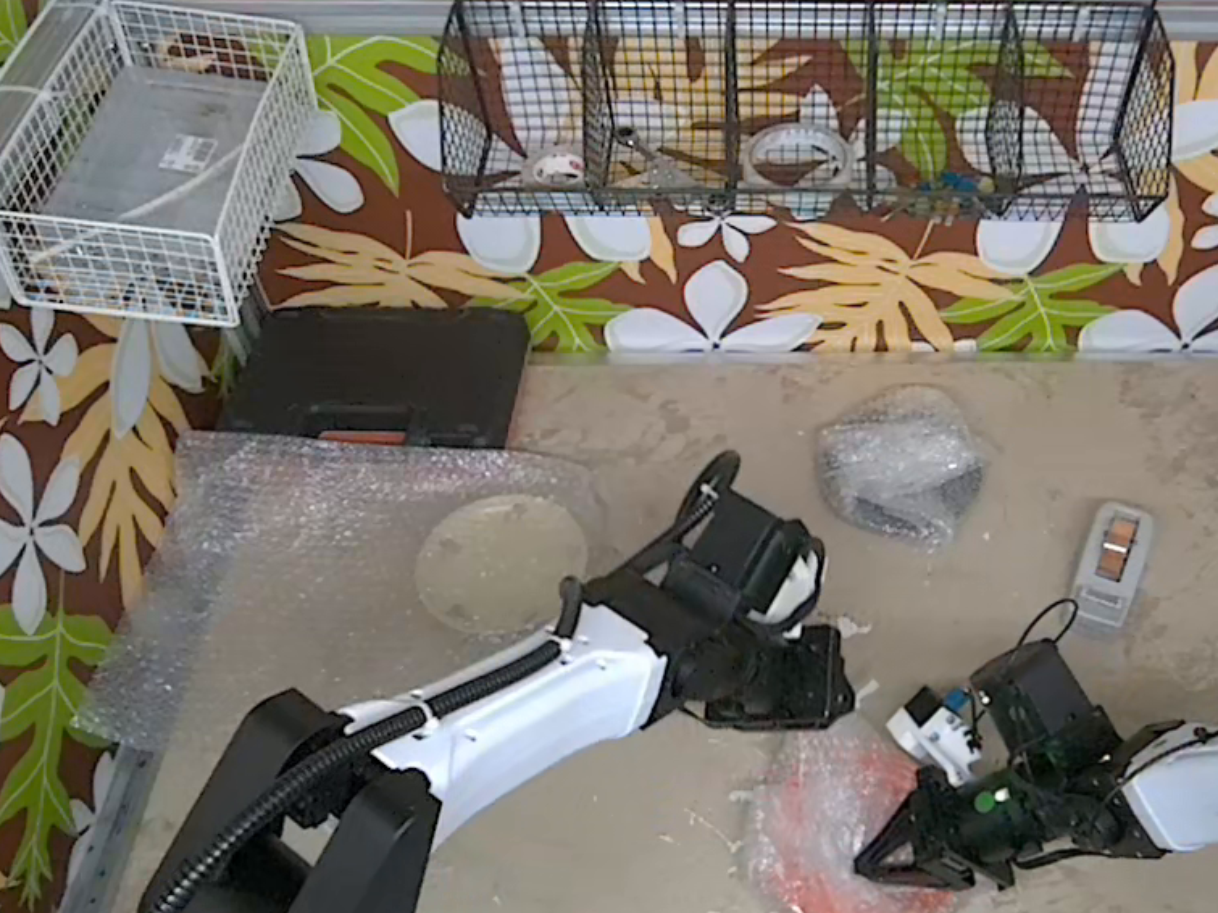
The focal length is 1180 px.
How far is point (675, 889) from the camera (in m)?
0.89
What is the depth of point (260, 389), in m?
1.19
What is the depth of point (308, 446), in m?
1.09
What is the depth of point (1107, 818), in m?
0.72
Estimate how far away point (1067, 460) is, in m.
1.14
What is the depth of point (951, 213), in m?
0.95
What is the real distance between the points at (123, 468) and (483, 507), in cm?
30.0
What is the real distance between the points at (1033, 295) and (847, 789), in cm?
57.0
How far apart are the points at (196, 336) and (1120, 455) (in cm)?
89.6
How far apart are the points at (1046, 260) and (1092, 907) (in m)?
0.61
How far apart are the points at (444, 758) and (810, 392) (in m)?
0.76
